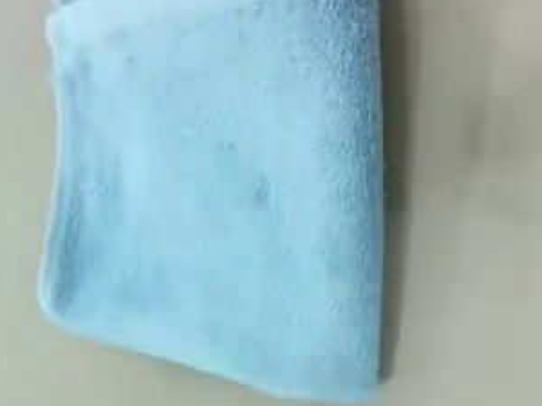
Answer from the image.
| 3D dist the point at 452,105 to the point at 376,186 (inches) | 1.5 |
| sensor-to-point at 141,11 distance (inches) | 10.4 |
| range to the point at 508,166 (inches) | 8.0 |
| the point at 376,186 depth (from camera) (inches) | 8.7 |
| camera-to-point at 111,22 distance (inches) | 11.0 |
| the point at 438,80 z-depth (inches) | 8.4 |
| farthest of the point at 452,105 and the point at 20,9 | point at 20,9 |
